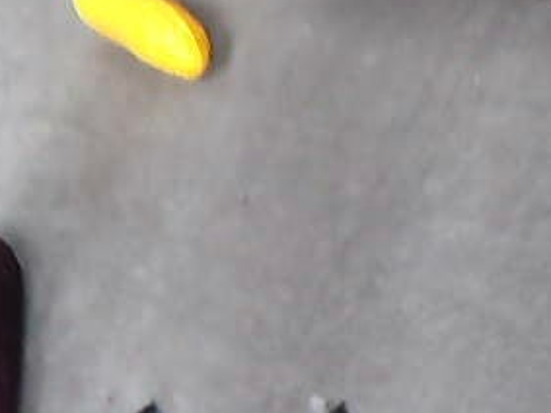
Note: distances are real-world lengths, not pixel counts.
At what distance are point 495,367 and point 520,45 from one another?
164 mm

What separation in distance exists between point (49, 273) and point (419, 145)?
24.7 centimetres

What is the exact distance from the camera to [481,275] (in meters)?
0.404

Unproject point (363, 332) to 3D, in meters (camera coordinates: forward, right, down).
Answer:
(0.422, 0.042, 0.061)

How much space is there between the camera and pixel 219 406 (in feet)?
1.462

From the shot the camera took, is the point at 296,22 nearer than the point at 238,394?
No

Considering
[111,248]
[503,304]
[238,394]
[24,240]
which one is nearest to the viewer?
[503,304]

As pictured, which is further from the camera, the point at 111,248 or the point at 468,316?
the point at 111,248

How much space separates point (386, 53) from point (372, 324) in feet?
0.508

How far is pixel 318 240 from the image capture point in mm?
457

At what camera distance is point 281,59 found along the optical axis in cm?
52.3

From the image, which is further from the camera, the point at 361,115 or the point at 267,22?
the point at 267,22

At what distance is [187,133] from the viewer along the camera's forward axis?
0.537 meters

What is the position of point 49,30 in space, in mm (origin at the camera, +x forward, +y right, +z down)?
(652, -167, -130)

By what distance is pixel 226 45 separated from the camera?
1.807ft

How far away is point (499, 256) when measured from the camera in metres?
0.404

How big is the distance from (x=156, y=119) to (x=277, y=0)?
104mm

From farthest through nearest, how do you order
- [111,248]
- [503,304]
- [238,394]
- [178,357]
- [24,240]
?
1. [24,240]
2. [111,248]
3. [178,357]
4. [238,394]
5. [503,304]

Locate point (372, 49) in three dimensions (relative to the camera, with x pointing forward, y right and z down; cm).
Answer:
(49.2, 5.4, -8.6)

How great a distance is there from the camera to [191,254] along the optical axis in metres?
0.497

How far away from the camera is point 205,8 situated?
576 millimetres

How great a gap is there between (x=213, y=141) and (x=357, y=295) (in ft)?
0.476
